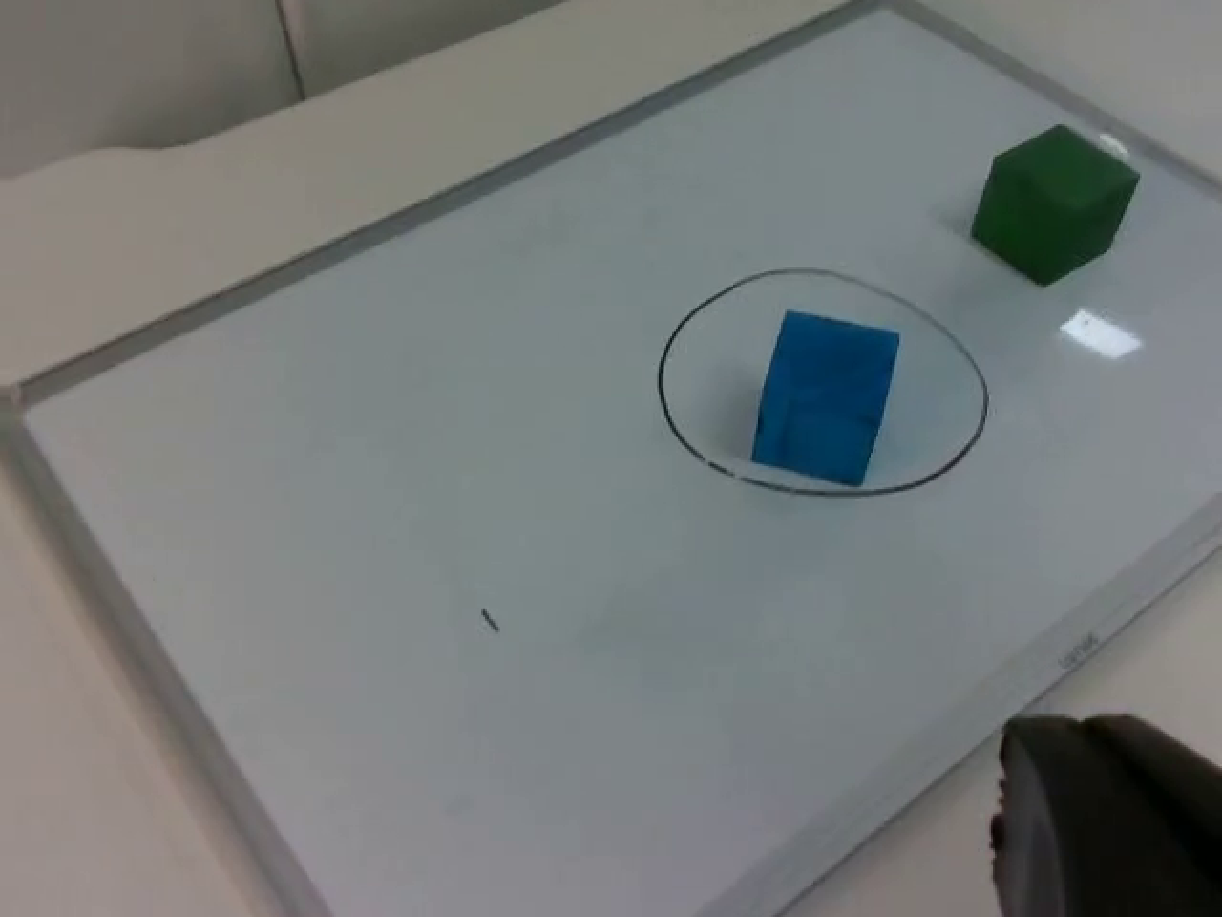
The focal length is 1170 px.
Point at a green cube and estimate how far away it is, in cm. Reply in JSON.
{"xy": [1054, 203], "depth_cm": 55.0}
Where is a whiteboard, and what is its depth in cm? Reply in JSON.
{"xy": [384, 497], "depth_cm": 49.8}
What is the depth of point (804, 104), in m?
0.67
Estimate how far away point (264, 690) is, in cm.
44.1
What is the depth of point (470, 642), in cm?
45.3
